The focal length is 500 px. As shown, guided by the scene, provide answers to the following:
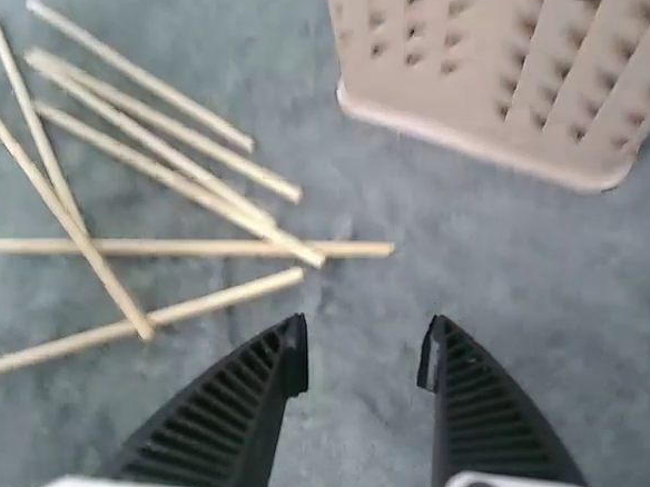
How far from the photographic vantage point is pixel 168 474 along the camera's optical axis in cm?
8.0

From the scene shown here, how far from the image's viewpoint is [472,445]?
0.283 ft

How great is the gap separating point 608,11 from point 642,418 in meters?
0.146

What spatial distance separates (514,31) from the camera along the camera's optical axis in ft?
0.552

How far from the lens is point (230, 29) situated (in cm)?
29.7

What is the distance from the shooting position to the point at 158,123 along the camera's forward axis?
10.65 inches

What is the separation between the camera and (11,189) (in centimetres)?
26.5

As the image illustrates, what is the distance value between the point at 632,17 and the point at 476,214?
10.0 centimetres

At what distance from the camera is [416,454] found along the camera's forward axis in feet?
0.623

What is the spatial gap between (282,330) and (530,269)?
0.133 m

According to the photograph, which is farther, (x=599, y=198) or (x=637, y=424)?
(x=599, y=198)

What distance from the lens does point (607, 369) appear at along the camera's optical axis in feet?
0.638

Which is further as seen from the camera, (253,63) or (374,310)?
(253,63)

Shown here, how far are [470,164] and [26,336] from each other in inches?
8.56

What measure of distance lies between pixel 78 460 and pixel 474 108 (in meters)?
0.216

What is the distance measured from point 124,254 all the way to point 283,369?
15.3cm

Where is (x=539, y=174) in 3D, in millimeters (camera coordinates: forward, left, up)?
(226, -98, 32)

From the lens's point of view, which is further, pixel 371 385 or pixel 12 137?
pixel 12 137

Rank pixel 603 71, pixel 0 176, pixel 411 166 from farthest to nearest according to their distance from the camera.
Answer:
pixel 0 176
pixel 411 166
pixel 603 71

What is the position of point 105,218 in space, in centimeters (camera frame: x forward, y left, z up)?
(25.0, 10.7, 1.2)

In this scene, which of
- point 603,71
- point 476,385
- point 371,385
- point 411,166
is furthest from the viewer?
point 411,166

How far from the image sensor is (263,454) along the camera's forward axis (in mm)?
99

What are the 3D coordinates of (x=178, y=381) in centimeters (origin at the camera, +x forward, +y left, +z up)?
(21.1, 6.1, -5.8)
